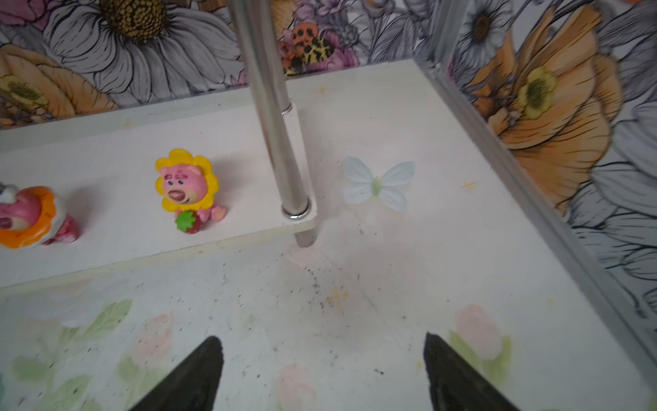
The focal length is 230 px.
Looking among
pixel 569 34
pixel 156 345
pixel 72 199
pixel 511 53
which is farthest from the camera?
pixel 511 53

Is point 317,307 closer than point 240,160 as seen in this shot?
Yes

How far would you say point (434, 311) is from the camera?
240 mm

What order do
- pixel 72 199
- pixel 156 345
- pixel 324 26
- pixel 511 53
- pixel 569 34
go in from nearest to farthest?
pixel 156 345, pixel 72 199, pixel 569 34, pixel 511 53, pixel 324 26

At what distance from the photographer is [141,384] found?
0.734 ft

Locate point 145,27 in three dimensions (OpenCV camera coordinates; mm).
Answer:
(-306, -310, 401)

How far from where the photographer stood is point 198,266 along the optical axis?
0.281 m

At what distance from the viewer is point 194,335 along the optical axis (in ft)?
0.798

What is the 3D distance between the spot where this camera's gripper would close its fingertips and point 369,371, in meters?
0.157

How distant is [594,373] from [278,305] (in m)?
0.300

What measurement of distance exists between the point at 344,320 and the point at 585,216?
345 millimetres

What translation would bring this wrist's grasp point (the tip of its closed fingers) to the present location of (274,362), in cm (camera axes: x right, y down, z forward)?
(-4.5, 8.3, 13.2)

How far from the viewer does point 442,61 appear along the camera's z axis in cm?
50.7

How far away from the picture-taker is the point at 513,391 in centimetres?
20.3

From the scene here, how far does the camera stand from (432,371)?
8.4cm

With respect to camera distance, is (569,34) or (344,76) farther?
(344,76)

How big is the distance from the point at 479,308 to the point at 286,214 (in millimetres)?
219

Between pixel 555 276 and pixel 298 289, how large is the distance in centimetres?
28.0

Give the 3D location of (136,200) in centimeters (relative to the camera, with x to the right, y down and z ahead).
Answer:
(-20.4, -1.7, 25.3)

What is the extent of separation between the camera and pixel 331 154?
0.359 meters

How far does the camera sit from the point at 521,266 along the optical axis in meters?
0.256

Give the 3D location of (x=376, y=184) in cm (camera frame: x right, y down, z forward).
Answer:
(7.6, -4.2, 32.4)

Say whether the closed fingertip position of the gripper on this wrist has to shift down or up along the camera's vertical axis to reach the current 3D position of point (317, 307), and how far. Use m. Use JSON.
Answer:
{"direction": "down", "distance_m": 0.041}

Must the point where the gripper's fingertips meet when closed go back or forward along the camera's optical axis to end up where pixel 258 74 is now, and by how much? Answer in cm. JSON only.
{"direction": "forward", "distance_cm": 2.3}

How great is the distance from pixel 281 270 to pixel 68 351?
23.6 centimetres

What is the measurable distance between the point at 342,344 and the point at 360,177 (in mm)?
203
